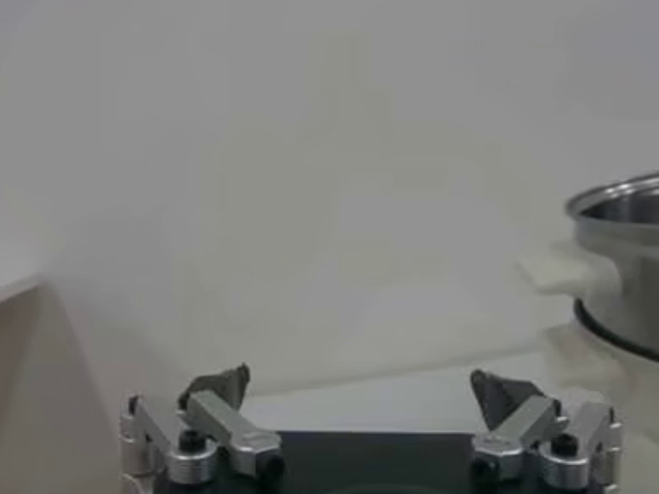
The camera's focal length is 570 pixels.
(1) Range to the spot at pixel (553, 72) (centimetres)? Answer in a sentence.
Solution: The z-distance from the camera to the spot at pixel (553, 72) is 63.9 centimetres.
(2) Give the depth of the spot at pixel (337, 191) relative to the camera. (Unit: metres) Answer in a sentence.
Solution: The range from the camera to the spot at pixel (337, 191) is 0.677 metres.
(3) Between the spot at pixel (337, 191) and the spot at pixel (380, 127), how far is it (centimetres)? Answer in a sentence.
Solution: The actual distance between the spot at pixel (380, 127) and the spot at pixel (337, 191) is close to 8.9 centimetres.
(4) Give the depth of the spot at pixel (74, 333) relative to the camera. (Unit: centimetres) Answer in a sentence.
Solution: Measured from the camera, the spot at pixel (74, 333) is 73.8 centimetres away.
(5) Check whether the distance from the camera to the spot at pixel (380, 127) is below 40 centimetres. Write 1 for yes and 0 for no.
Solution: 0
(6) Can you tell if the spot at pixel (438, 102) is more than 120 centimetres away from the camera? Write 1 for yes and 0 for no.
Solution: 0
